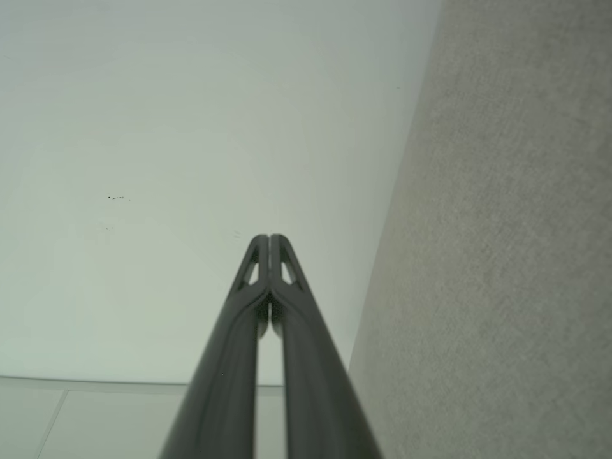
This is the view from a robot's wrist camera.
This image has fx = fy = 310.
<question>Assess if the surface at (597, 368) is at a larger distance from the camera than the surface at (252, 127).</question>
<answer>nope</answer>
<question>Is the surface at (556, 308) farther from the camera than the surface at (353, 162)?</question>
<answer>nope</answer>
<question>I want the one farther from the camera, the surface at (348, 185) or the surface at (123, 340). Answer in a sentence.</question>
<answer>The surface at (123, 340) is the farther one.</answer>
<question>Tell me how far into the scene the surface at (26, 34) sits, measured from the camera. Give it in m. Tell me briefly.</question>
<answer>0.412 meters, roughly.</answer>
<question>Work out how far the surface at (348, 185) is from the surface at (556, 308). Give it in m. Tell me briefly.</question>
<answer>0.454 meters</answer>
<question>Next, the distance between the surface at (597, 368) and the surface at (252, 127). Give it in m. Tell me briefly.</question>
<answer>Best guess: 0.510 meters.</answer>
